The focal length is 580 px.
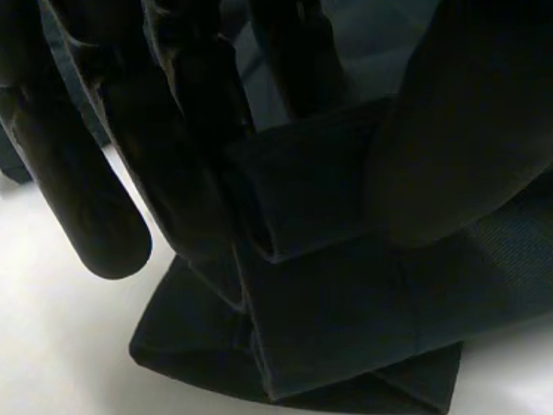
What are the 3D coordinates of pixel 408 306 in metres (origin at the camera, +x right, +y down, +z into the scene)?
(0.030, 0.023, 0.132)

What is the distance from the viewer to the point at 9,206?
298mm

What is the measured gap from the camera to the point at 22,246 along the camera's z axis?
265 millimetres

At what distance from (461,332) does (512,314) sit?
0.040 feet

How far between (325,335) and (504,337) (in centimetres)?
5.8

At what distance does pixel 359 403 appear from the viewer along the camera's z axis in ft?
0.49

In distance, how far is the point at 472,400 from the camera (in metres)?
0.15

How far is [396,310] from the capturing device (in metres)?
0.13

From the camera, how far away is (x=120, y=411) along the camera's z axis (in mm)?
175

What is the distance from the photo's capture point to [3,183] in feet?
1.06

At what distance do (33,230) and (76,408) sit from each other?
0.381ft

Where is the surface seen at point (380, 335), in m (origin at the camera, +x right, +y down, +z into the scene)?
(0.024, 0.030, 0.134)

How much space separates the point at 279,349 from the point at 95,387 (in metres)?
0.09

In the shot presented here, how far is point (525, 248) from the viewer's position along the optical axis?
0.13 meters

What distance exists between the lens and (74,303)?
22.3cm

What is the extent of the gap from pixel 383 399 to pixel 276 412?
30 millimetres

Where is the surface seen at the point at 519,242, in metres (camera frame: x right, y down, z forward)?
(0.055, 0.008, 0.132)

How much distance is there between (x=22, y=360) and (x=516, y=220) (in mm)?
173
